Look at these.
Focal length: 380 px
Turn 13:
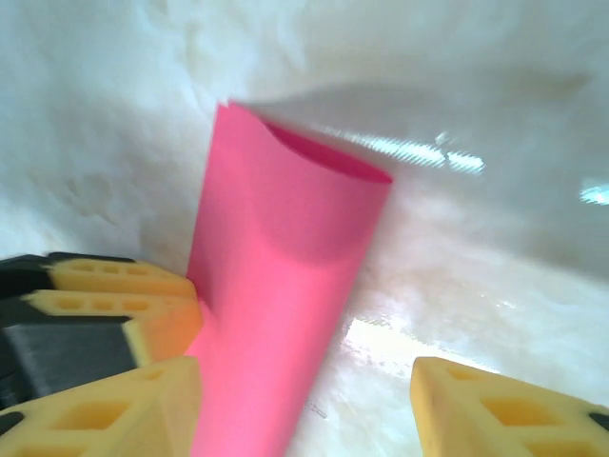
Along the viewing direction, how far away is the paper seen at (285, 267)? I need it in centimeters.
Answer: 14.2 cm
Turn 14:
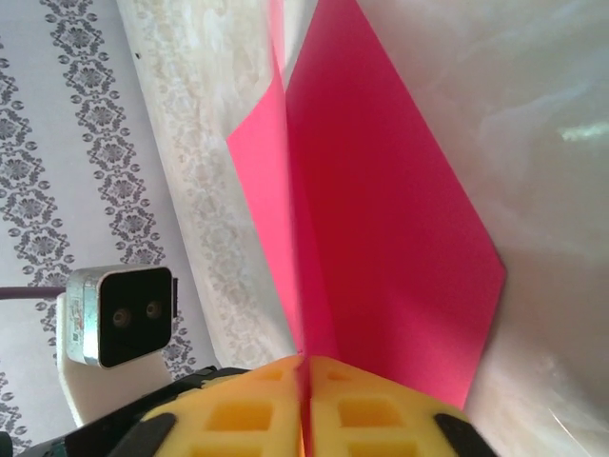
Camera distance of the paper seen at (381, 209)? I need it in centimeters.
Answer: 11.4 cm
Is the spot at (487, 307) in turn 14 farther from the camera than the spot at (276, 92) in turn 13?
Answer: nope
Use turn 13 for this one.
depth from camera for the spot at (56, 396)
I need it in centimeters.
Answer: 7.0 cm
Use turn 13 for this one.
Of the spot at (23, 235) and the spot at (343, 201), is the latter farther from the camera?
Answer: nope
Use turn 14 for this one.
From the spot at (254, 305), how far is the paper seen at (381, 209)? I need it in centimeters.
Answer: 20.4 cm
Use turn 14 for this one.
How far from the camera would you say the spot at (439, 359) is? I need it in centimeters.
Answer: 10.8 cm
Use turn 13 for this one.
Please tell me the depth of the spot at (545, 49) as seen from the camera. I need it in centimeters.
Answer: 10.3 cm
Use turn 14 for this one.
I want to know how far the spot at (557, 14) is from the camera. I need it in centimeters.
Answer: 6.2 cm
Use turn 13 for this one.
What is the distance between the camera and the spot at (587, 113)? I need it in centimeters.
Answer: 10.2 cm
